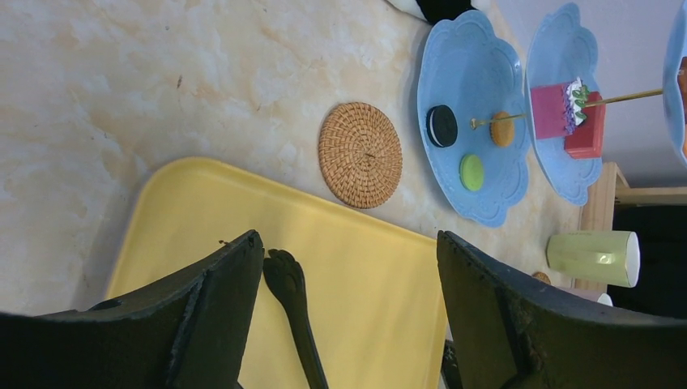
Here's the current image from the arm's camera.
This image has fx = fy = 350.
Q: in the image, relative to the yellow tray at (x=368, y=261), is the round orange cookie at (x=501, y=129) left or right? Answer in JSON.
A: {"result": "right"}
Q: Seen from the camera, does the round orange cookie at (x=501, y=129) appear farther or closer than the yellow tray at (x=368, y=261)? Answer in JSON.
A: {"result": "farther"}
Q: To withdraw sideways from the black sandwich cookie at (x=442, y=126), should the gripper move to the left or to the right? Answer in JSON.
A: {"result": "left"}
